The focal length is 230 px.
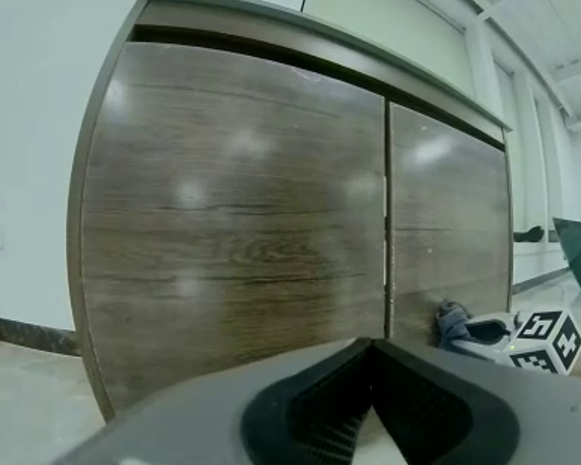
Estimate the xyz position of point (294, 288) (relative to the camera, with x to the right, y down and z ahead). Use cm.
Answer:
(0.3, 6.4, 26.2)

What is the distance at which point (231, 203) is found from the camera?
9.70 inches

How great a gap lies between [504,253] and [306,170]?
473 millimetres

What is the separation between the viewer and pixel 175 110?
9.06 inches

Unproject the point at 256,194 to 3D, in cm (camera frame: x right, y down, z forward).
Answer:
(-3.7, -4.0, 25.3)

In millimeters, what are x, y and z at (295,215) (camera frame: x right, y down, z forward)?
(6, -19, 262)

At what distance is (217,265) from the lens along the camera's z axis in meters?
0.243

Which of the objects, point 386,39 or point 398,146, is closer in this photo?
point 398,146

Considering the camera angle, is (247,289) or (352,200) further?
(352,200)

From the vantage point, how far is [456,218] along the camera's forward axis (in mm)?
318

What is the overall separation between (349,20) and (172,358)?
162.5 centimetres

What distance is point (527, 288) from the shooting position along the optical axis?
3.822 ft

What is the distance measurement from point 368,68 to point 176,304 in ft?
1.278

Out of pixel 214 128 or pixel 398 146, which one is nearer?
pixel 214 128

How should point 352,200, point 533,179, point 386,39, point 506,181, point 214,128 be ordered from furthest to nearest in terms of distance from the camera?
point 533,179 > point 386,39 > point 506,181 > point 352,200 > point 214,128

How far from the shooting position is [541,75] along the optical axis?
1.337 meters

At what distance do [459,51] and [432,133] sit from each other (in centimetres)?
202.5

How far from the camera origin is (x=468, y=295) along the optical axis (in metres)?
0.324

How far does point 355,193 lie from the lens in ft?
0.917

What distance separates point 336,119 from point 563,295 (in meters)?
2.197

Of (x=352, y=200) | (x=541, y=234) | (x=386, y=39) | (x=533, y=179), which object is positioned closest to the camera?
(x=352, y=200)

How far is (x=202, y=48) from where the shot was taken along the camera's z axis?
0.233m

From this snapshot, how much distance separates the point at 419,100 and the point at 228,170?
0.321 m
